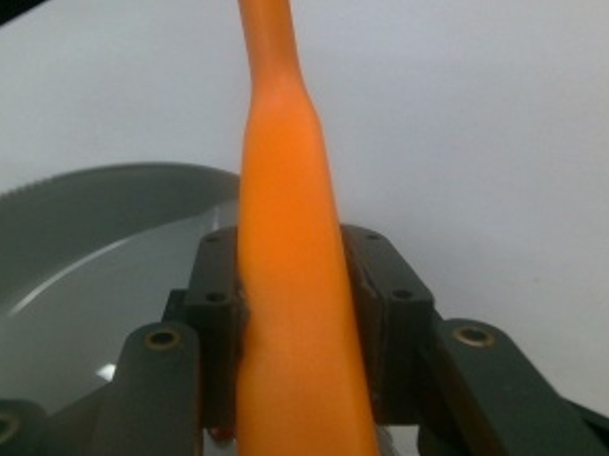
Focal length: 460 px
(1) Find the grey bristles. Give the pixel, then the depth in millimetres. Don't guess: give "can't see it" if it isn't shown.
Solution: can't see it
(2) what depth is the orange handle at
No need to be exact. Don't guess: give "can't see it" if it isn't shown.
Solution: 91 millimeters
